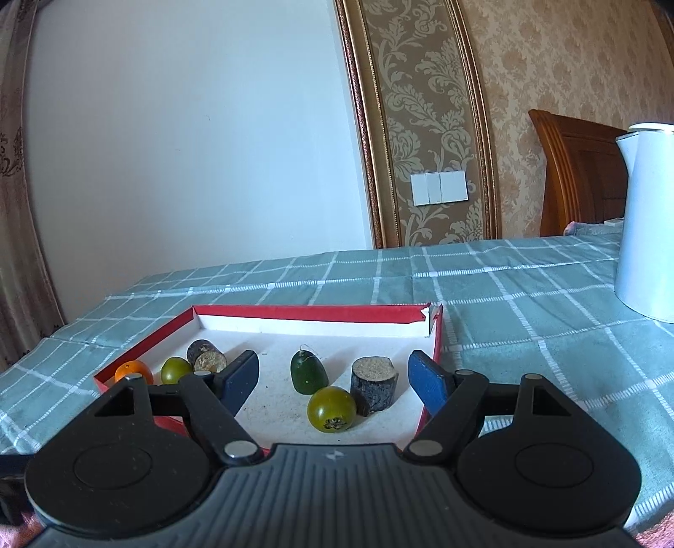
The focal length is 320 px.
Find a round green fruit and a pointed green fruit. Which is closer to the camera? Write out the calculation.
Round green fruit: at (331, 408), depth ≈ 19.9 cm
Pointed green fruit: at (308, 372), depth ≈ 25.0 cm
Compare the depths: 19.9 < 25.0
Answer: round green fruit
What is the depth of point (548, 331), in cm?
27.1
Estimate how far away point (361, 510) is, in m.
0.041
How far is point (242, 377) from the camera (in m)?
0.112
